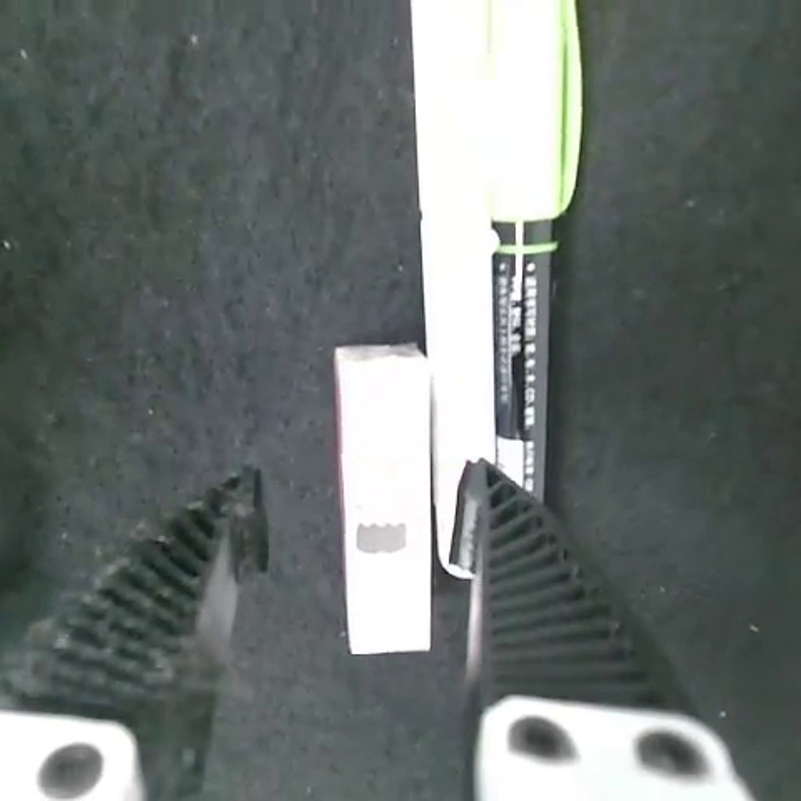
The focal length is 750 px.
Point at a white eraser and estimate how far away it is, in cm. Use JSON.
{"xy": [381, 382], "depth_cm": 13.3}
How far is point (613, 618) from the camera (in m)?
0.09
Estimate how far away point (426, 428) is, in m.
0.14
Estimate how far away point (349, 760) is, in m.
0.17
